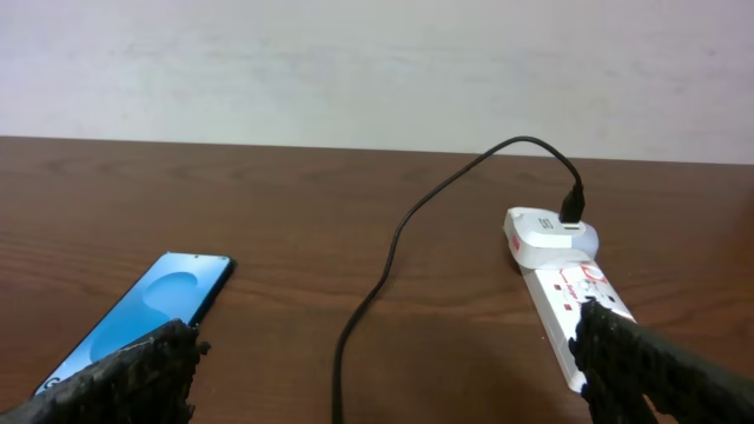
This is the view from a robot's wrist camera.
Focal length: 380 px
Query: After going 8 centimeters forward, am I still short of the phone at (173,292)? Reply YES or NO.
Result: YES
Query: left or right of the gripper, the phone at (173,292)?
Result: left
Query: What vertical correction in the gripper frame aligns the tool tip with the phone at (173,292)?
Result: 13.1 centimeters down
